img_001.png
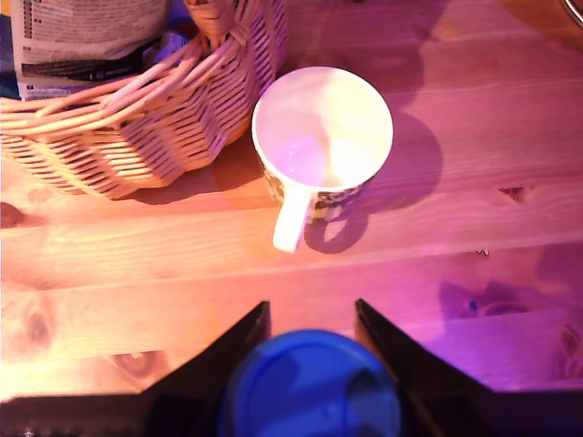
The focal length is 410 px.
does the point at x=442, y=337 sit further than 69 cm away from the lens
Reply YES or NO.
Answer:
NO
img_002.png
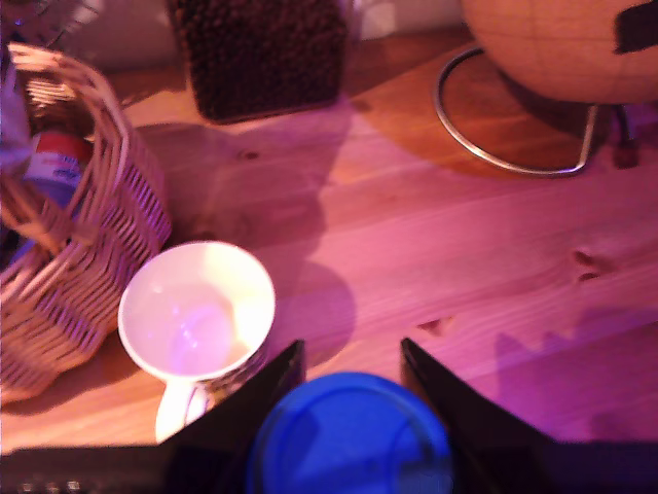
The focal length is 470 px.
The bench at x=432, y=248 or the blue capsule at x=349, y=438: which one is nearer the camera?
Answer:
blue capsule
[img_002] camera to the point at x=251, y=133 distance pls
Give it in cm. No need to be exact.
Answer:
43
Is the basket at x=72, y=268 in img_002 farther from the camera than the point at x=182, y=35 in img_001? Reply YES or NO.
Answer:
NO
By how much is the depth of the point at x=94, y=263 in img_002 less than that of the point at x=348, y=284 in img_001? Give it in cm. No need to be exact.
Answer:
5
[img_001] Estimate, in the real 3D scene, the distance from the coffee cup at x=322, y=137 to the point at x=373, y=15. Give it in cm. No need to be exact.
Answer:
14
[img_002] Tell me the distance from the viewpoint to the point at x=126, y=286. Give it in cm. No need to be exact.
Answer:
27
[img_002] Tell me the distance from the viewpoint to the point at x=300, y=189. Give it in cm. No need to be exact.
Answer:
40
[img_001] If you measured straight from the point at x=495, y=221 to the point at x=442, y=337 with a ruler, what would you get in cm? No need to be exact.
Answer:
10
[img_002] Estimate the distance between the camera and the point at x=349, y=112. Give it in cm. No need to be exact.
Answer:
45
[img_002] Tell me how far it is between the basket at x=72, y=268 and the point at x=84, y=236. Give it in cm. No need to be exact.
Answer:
2
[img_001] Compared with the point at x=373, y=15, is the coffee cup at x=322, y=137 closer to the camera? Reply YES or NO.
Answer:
YES
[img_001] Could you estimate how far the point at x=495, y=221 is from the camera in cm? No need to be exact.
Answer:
31
